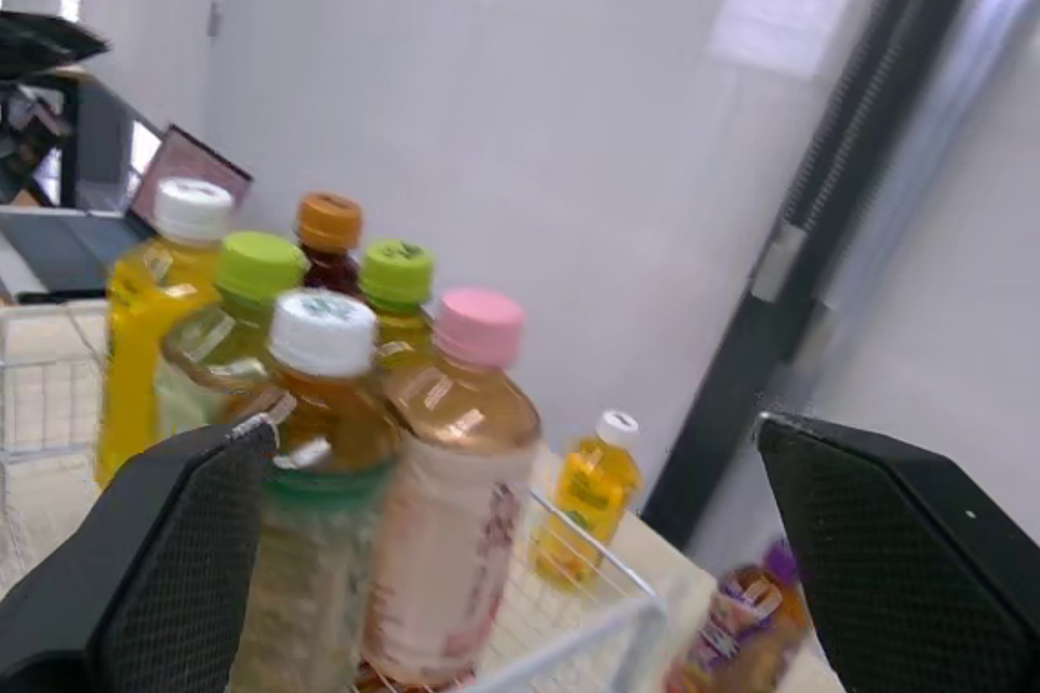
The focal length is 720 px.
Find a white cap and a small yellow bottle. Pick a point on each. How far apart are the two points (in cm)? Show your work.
White cap: pixel (324, 330), depth ≈ 21.9 cm
Small yellow bottle: pixel (162, 279), depth ≈ 31.7 cm
Offset in the image plane ≈ 9.7 cm
Depth offset = 31.7 − 21.9 = 9.8 cm
Distance = √(offset in the image plane² + depth offset²) = √(9.7² + 9.8²) = 13.8 cm
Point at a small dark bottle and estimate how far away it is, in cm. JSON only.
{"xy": [328, 219], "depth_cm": 31.9}
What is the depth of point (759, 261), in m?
0.745
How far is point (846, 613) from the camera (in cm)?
8.2
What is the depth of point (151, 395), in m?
0.317
